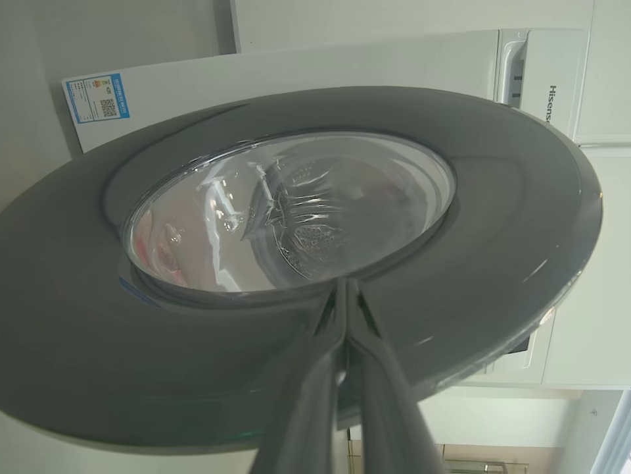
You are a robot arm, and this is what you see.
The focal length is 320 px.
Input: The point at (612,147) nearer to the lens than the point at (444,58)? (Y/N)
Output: N
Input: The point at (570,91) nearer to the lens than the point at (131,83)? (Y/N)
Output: Y
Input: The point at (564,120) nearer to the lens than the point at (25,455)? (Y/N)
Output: Y
